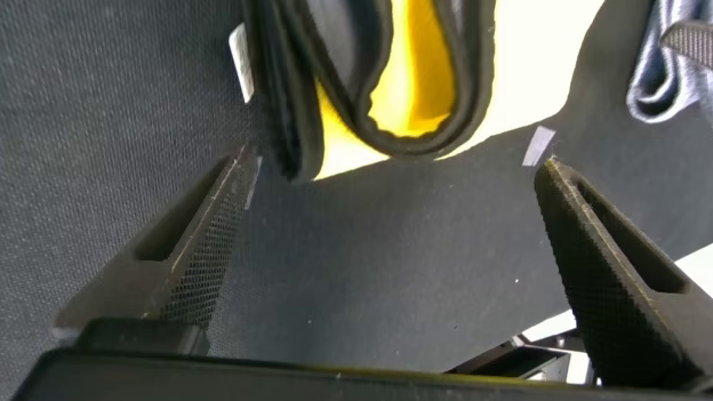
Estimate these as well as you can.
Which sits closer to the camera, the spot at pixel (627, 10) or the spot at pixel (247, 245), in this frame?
the spot at pixel (247, 245)
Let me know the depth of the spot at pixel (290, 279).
approx. 20.4 cm
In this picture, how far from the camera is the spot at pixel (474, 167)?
approx. 24.0 cm
